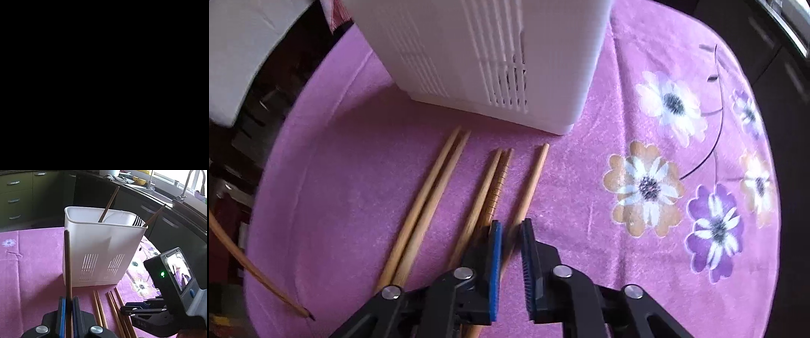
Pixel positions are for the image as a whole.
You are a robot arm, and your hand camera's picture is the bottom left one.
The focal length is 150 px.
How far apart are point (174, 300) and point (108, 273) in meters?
0.17

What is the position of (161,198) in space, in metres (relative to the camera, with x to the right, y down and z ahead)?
(0.578, -0.526, 1.249)

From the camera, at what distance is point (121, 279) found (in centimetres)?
36.9

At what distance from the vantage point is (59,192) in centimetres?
171.6

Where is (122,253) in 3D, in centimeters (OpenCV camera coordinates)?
(3.6, -0.1, 27.8)

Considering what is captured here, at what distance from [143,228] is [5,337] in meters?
0.31

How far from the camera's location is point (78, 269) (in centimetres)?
27.6

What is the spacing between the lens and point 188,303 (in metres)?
0.15

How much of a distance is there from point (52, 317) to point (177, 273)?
0.16 m

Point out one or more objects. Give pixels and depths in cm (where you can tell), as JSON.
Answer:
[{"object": "white slotted utensil holder", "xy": [100, 251], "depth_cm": 25.9}, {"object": "sink counter", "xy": [188, 204]}, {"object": "purple flowered tablecloth", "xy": [12, 290], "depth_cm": 25.6}]

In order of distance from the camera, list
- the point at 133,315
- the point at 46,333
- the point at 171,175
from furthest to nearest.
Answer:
the point at 171,175 > the point at 133,315 > the point at 46,333

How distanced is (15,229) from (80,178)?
3.372 feet

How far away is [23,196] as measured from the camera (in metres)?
1.44

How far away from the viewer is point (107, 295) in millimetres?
318

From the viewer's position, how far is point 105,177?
47.40 inches

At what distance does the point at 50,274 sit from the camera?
319 mm

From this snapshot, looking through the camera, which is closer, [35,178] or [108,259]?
[108,259]

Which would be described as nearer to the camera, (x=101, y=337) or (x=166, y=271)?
(x=101, y=337)
